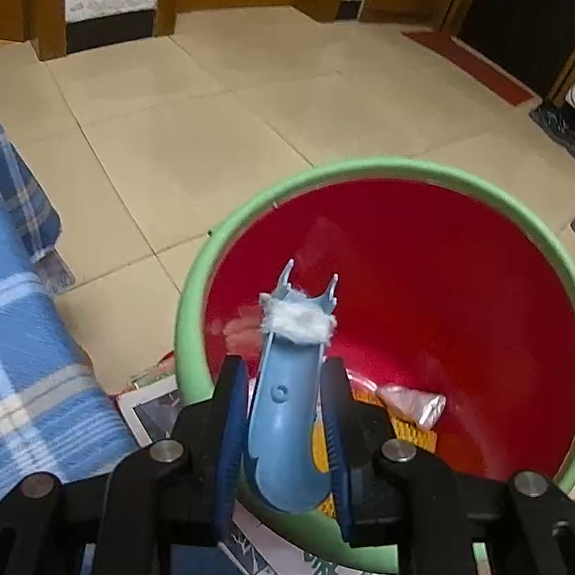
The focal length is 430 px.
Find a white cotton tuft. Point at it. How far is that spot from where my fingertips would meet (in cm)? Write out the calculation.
Where the fingertips would meet: at (288, 371), depth: about 13.1 cm
White cotton tuft: at (295, 318), depth: about 12.5 cm
Forward = object depth - fingertip depth = 12.5 - 13.1 = -0.6 cm
Right of the fingertips: about 0.2 cm
Down from the fingertips: about -1.7 cm
Distance = sqrt(forward^2 + right^2 + down^2) = sqrt((-0.6)^2 + 0.2^2 + (-1.7)^2) = 1.8 cm
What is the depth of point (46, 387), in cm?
12.9
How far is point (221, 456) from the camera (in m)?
0.08
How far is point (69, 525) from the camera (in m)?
0.06
